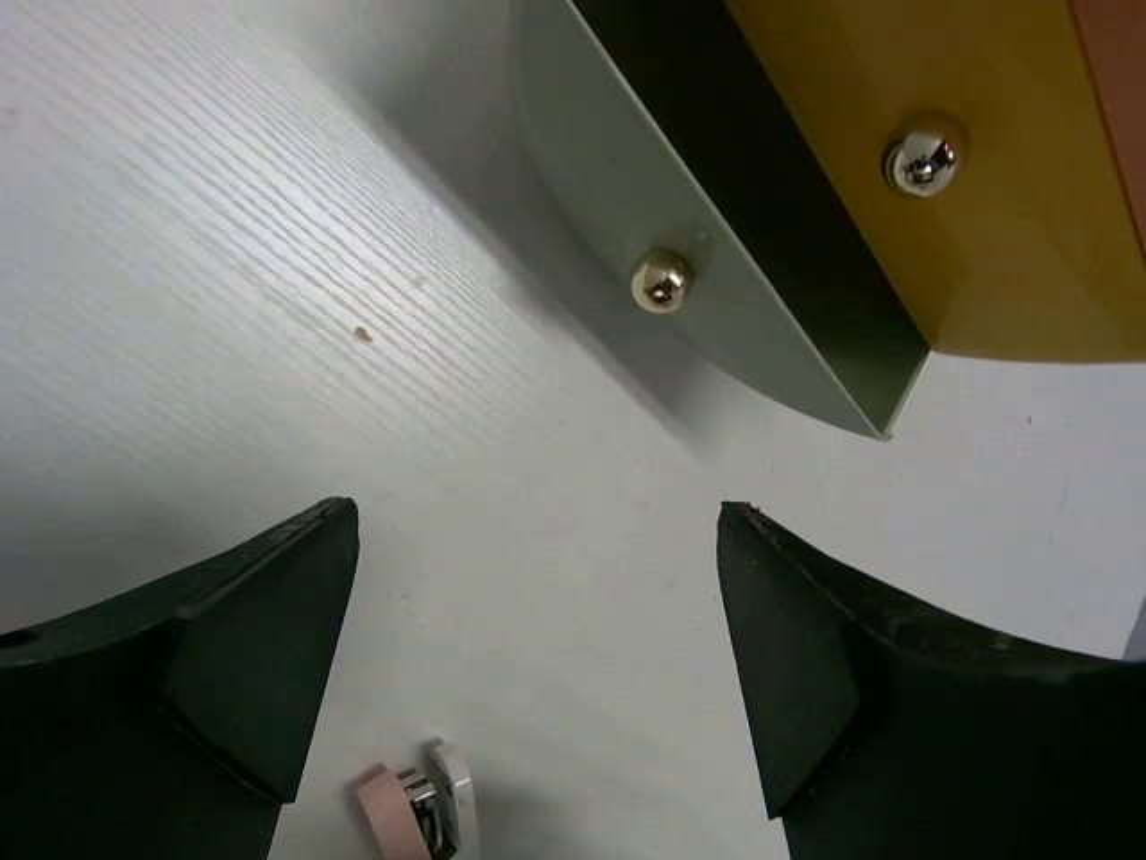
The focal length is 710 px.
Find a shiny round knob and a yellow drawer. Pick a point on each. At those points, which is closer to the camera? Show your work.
Shiny round knob: pixel (663, 278), depth ≈ 24.7 cm
Yellow drawer: pixel (1016, 264), depth ≈ 22.3 cm
Depths: 22.3 < 24.7
Closer: yellow drawer
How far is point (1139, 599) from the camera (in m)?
0.746
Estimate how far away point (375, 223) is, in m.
0.254
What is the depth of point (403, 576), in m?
0.279
